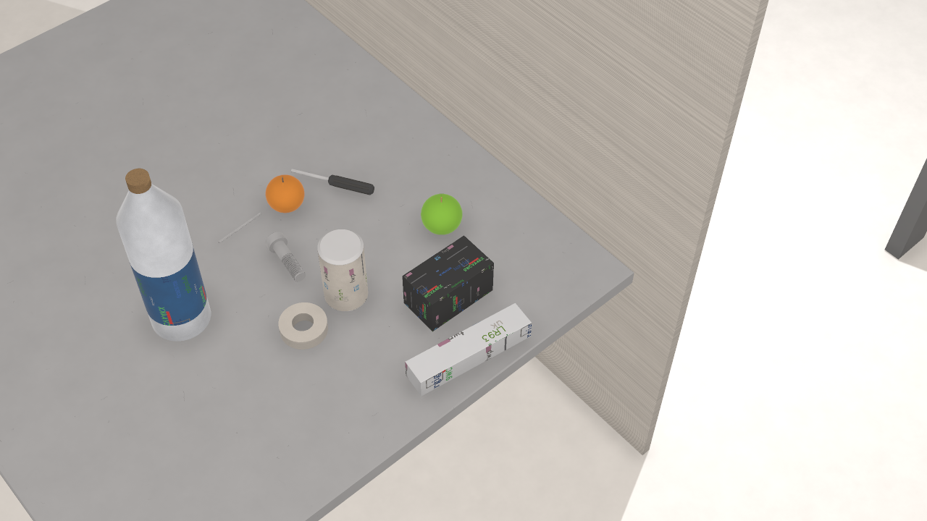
Find the distance between the spot at pixel column 784, row 516 and the camera. Use m. A rough figure will do. 2.4 meters
Please report the distance between the lens and the screwdriver at column 342, row 182. Use m. A rough figure will do. 1.9 meters
Next: the spot at pixel column 38, row 483 or the spot at pixel column 594, row 86, which is closer to the camera? The spot at pixel column 38, row 483
